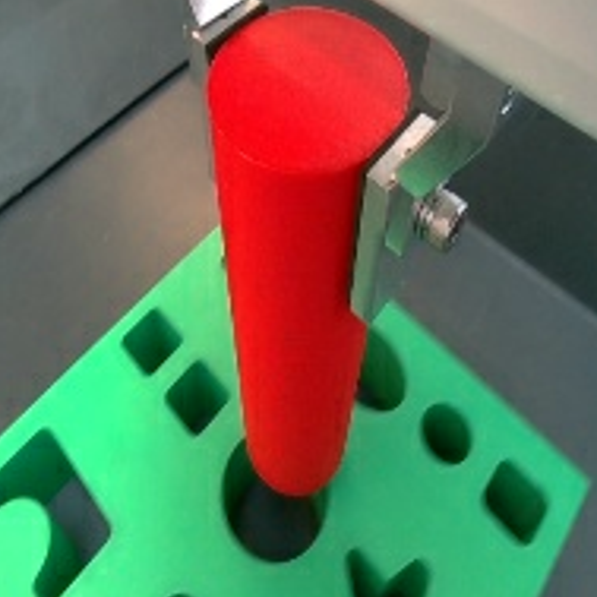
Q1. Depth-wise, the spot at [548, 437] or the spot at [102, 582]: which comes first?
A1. The spot at [102, 582]

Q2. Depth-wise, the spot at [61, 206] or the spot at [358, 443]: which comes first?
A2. The spot at [358, 443]

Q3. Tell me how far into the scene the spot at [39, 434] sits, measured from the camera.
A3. 0.247 m

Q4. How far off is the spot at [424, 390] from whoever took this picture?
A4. 0.266 m

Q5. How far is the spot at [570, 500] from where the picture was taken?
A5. 0.240 m

